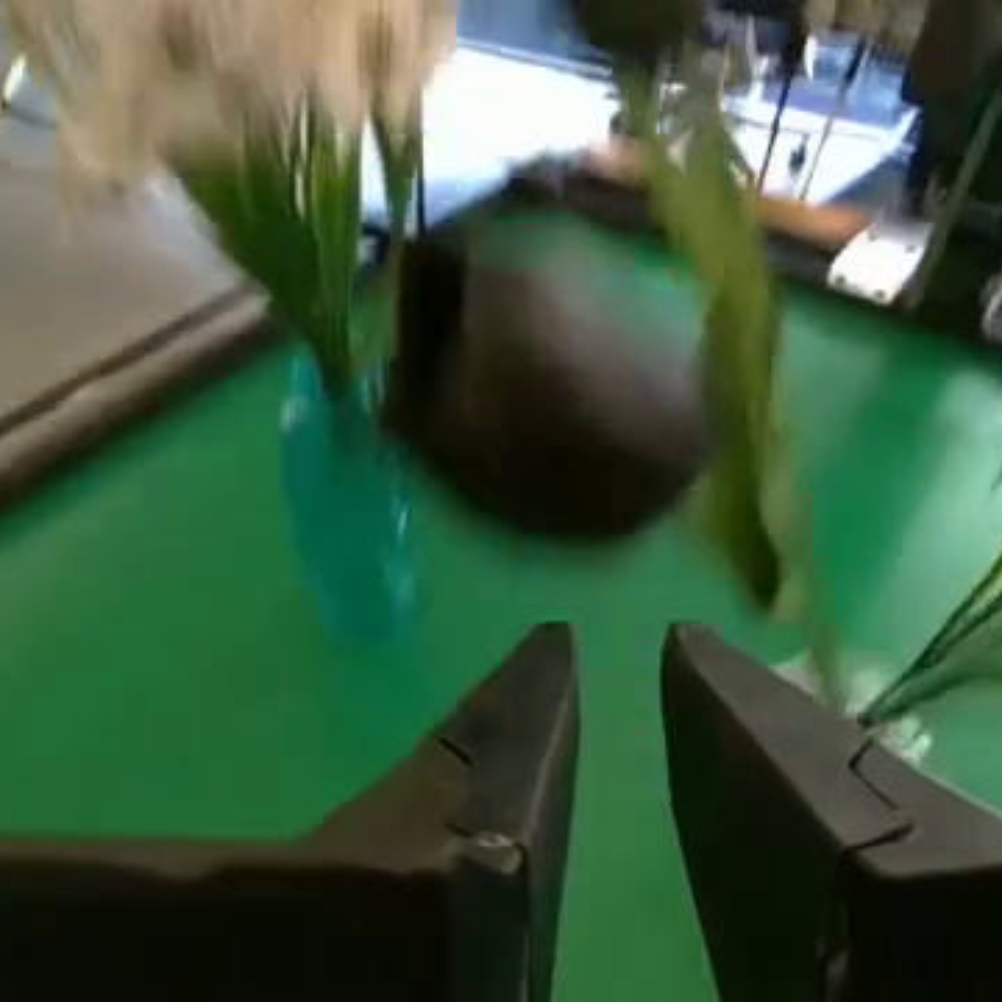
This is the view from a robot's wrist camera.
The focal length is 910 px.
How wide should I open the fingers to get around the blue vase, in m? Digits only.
0.051
